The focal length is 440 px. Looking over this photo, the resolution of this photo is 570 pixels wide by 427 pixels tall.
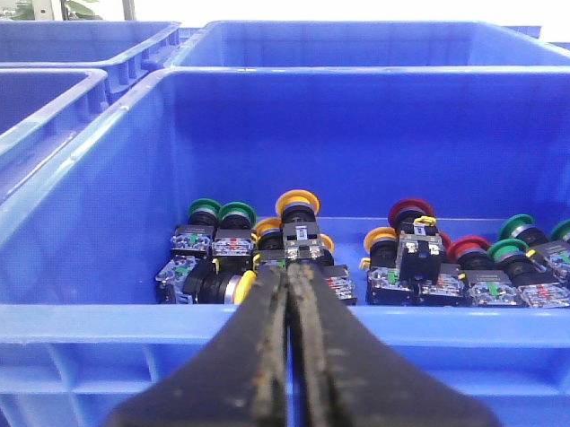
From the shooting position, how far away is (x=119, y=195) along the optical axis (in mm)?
290

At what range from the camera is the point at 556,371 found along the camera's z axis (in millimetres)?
151

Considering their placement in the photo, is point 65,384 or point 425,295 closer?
point 65,384

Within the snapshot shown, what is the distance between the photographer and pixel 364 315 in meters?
0.15

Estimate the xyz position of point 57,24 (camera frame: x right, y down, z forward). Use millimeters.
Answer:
(-348, -290, 670)

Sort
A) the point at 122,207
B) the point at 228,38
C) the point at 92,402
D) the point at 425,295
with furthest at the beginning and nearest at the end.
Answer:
1. the point at 228,38
2. the point at 425,295
3. the point at 122,207
4. the point at 92,402

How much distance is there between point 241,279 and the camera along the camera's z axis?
352mm

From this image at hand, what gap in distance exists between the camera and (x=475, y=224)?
0.47 m

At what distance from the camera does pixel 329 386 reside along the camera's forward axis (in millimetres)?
68

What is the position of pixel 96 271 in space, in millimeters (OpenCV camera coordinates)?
(-108, 33, 256)

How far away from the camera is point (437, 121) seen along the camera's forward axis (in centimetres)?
41.9

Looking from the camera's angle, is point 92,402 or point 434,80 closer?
point 92,402

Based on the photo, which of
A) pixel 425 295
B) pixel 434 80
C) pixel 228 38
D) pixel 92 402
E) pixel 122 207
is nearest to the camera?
pixel 92 402

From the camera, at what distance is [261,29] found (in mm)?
678

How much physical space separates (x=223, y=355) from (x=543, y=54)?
55.4 centimetres

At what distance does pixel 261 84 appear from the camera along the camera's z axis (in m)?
0.40

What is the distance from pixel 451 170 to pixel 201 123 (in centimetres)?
25.4

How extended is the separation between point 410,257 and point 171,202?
0.704ft

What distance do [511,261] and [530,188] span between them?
0.403ft

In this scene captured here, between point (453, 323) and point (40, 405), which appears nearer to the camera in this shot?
point (453, 323)

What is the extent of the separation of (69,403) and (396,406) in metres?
0.14

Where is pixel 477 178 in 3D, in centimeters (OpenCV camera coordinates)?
(19.6, -3.6, 44.9)

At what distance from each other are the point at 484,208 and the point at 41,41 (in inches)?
26.66
